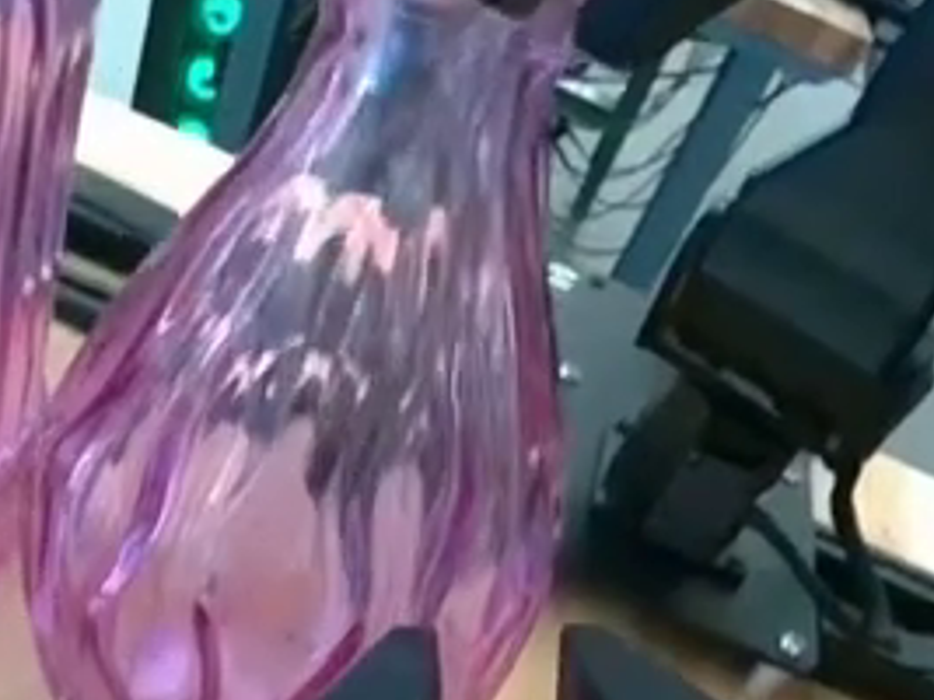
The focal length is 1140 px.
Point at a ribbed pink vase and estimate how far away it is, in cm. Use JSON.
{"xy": [299, 470], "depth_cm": 10.6}
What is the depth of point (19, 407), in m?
0.151
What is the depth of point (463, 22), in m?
0.098
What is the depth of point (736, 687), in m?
0.419
